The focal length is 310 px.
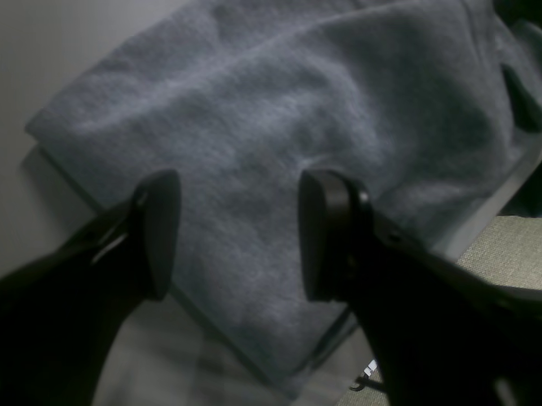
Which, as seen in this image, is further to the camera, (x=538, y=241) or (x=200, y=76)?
(x=538, y=241)

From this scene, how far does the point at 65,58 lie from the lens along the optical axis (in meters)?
0.169

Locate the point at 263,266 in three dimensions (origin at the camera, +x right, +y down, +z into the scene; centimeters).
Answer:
(-0.4, 3.5, 17.0)

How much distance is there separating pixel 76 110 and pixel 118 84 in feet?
0.089

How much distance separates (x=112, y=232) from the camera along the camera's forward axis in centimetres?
7.7

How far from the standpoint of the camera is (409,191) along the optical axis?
0.612 ft

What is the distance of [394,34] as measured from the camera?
18.7 centimetres

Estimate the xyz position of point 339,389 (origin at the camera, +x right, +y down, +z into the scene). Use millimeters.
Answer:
(37, 104, 171)

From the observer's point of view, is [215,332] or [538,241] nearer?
[215,332]

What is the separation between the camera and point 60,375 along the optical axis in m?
0.060

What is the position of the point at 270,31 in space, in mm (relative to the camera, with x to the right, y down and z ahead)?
(-1, -104, 188)

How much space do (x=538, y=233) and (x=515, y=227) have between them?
87 millimetres

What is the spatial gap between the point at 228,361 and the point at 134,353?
50 millimetres

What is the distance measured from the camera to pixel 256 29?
186 mm

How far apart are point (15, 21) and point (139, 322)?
0.619ft

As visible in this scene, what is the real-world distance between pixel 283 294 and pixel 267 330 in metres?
0.021

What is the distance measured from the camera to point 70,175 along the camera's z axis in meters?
0.161

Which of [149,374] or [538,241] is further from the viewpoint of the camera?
[538,241]

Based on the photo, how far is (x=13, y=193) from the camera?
156 mm

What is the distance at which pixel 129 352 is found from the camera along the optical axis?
6.15 inches

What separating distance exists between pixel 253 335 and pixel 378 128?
5.48 inches
